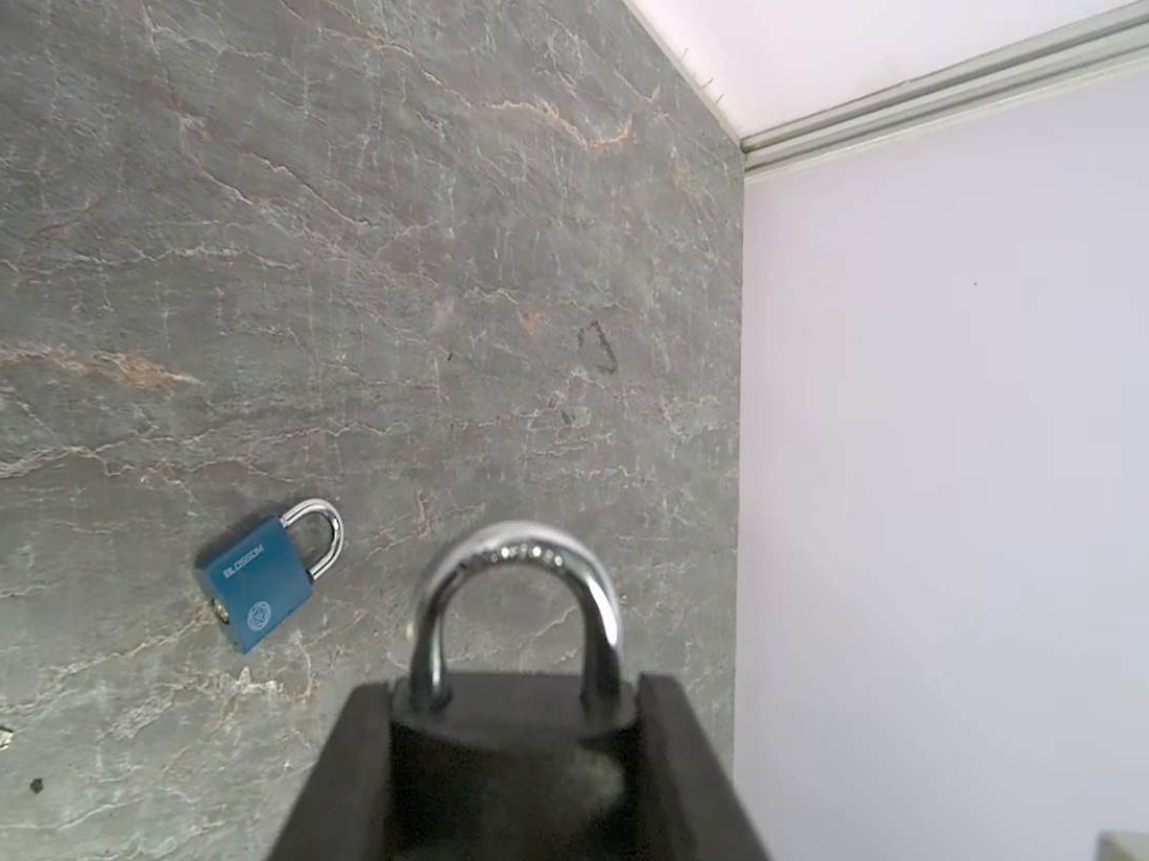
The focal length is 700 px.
If the two were slid sideways, each keeping its distance from the camera, until they overlapped in the picture, which of the dark padlock at column 510, row 750 or the blue padlock at column 253, row 577 would be partly hidden?

The blue padlock

If we keep only the pixel columns to the left of the dark padlock at column 510, row 750's center, is the blue padlock at column 253, row 577's center kept?

Yes

If a robot told to pick up whichever of the blue padlock at column 253, row 577 or the dark padlock at column 510, row 750 is on the right grabbed the wrong one, which did it grab?

The blue padlock

If a cord tied at the lens exactly reached the dark padlock at column 510, row 750, would it be too short for the blue padlock at column 253, row 577?

Yes

